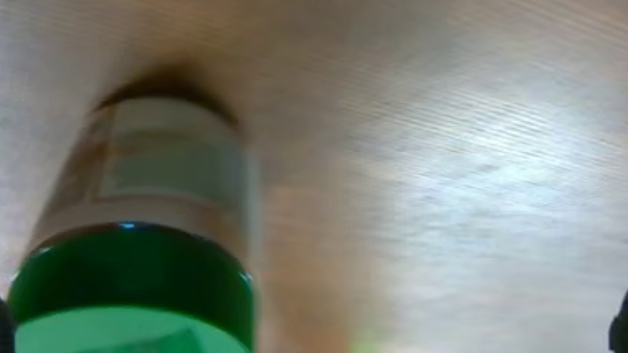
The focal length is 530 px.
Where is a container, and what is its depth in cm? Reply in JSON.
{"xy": [134, 288], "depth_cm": 11.9}
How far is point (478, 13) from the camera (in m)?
0.174
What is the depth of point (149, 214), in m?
0.135
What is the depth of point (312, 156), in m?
0.204
